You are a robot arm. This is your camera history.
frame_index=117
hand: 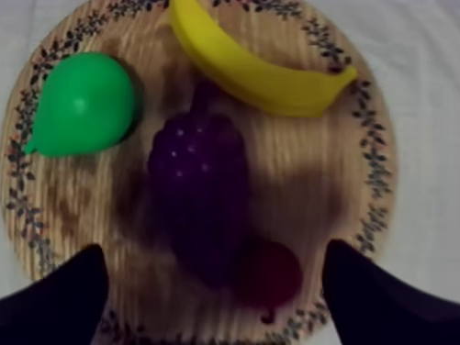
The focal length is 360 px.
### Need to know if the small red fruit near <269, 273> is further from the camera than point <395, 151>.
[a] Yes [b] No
[b] No

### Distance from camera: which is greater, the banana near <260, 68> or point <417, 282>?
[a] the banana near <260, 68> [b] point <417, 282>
[b] point <417, 282>

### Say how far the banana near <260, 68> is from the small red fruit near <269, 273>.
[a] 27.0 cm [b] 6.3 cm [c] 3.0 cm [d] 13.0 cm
[d] 13.0 cm

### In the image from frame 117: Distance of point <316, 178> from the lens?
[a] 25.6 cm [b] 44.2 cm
[a] 25.6 cm

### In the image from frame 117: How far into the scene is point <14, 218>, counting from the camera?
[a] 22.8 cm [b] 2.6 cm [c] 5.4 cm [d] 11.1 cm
[a] 22.8 cm

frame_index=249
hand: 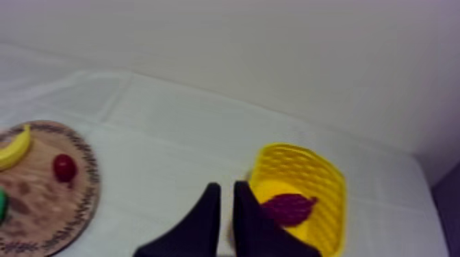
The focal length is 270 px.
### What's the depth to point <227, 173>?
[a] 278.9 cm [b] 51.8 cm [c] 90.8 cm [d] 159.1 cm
[b] 51.8 cm

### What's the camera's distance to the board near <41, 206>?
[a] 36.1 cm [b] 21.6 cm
[a] 36.1 cm

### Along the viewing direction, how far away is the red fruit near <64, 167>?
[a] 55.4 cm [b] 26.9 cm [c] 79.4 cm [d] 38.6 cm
[d] 38.6 cm

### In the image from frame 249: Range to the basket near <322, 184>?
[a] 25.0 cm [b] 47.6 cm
[b] 47.6 cm

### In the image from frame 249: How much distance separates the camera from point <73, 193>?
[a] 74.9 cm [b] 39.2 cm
[b] 39.2 cm

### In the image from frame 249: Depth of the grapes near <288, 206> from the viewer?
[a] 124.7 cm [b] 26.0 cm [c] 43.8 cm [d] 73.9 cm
[c] 43.8 cm

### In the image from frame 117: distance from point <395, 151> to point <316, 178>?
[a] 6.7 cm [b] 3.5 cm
[a] 6.7 cm

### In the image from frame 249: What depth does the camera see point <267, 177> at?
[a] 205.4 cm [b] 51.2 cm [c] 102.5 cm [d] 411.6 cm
[b] 51.2 cm

